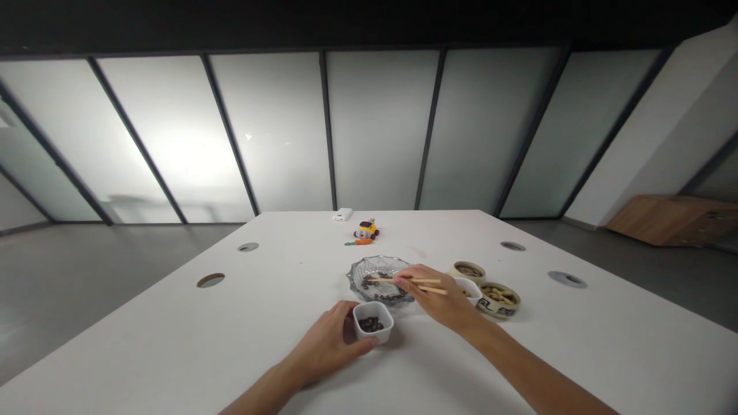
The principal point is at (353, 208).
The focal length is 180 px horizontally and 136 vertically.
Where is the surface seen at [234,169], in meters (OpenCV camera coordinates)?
(-1.367, -0.596, 2.059)

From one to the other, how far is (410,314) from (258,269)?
440 mm

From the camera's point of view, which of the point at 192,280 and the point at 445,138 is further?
the point at 445,138

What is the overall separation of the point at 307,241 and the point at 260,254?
0.546 ft

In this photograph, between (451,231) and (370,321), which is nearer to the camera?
(370,321)

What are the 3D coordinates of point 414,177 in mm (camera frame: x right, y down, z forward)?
(655, -445, 1909)

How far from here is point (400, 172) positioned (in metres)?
1.67

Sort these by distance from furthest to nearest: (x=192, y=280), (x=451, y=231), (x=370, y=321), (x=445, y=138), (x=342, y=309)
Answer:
(x=445, y=138) → (x=451, y=231) → (x=192, y=280) → (x=370, y=321) → (x=342, y=309)

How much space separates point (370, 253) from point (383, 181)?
1.12 m

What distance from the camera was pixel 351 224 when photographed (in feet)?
2.69

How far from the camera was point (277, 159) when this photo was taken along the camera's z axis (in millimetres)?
1899

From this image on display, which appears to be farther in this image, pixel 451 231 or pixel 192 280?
pixel 451 231

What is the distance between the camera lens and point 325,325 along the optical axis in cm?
29.8

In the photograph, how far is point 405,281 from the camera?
295 millimetres

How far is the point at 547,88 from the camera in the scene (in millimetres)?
1525

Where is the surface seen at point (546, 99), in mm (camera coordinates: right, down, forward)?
(1718, -1291, 1588)

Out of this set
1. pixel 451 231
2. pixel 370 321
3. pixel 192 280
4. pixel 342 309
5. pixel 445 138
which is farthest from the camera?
pixel 445 138

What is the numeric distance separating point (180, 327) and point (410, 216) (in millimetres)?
849

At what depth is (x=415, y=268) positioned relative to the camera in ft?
1.01

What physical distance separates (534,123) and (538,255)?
2.08 metres

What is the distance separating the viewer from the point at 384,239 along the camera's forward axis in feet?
2.23

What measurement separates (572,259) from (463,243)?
30.7cm

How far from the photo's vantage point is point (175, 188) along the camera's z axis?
231.7 centimetres
